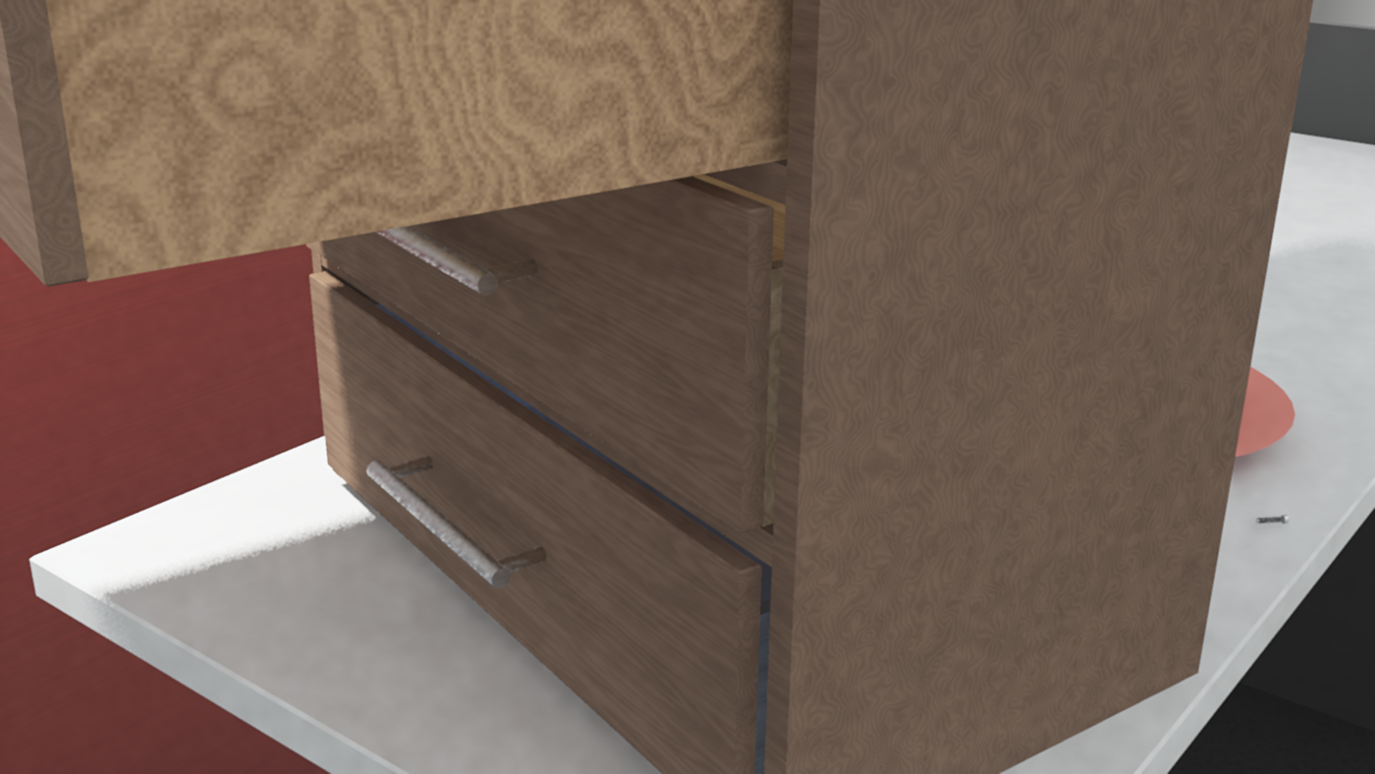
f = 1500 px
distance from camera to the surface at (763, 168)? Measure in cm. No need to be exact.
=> 57cm
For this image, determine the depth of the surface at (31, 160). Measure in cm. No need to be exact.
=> 41cm
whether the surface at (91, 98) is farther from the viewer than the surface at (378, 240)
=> Nope
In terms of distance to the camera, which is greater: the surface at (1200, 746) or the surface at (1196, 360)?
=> The surface at (1200, 746)
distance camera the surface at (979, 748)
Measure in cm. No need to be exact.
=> 73cm
